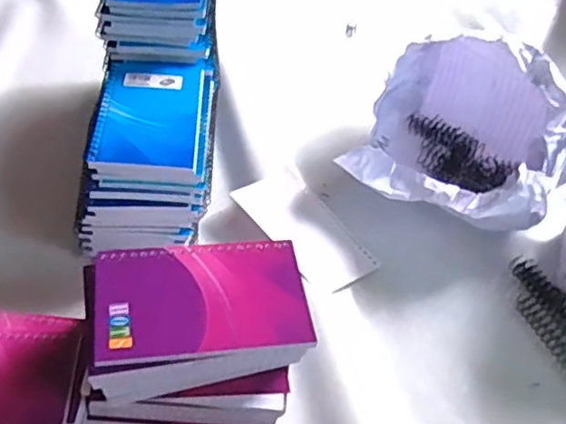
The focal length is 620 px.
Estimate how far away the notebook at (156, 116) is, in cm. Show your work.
Edges: (94, 123), (208, 123)
True size ≈ 9.4 cm
Size in the image = 208 - 94 = 114 px
Distance = focal length * true size / size in the image = 620 * 9.4 / 114 = 51.1 cm
